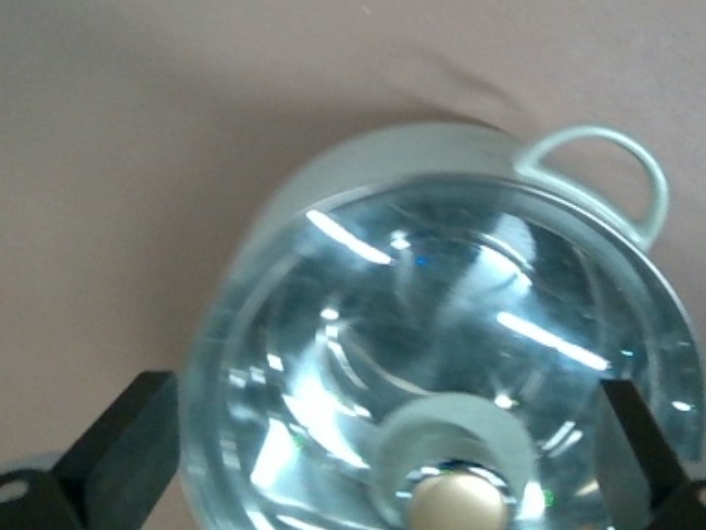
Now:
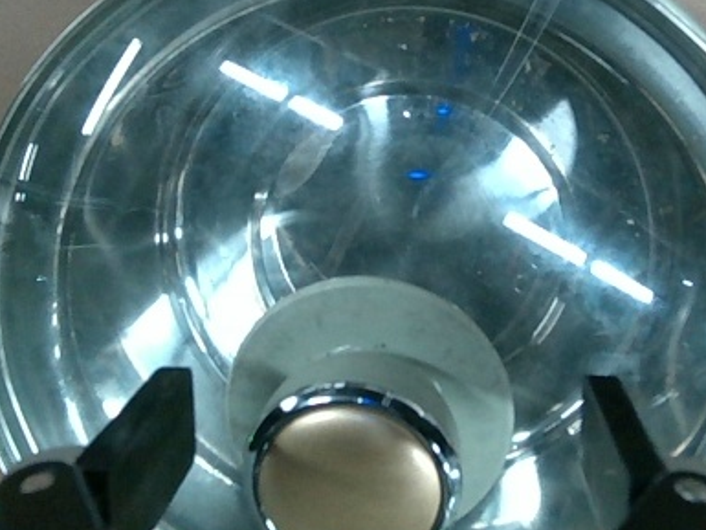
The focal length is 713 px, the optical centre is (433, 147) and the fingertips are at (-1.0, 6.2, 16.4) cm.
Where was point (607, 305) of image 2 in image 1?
[573, 372]
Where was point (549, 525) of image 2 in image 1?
[552, 515]
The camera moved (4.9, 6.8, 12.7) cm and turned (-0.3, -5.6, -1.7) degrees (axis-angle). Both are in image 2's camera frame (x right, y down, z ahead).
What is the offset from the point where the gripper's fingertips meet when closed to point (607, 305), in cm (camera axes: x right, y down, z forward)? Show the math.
Match in image 1: (573, 372)
Lens distortion: small
Without the rotation = (573, 372) rotated by (0.3, 5.6, 1.7) degrees = (640, 378)
Shift in y = 378 - 305 = 73 px
Pixels from centre = 378 - 147 = 231 px
Depth = (focal length · move down - pixels from centre · move ahead) / shift = (713 · 6.8 - 231 · 12.7) / 73 = (4848.4 - 2933.7) / 73 = 1914.7 / 73 = 26.2 cm
Right of the camera = (x - centre x) · depth / focal length = (607 - 433) · 26.2 / 713 = 6.4 cm
Down from the camera = (y - centre y) · depth / focal length = (305 - 147) · 26.2 / 713 = 5.8 cm
Offset = (right, down, depth) - fingertips = (6.4, 5.8, 26.2) - (-1.0, 6.2, 16.4) = (7.4, -0.4, 9.8) cm
Would closing now pinch that exact spot? no
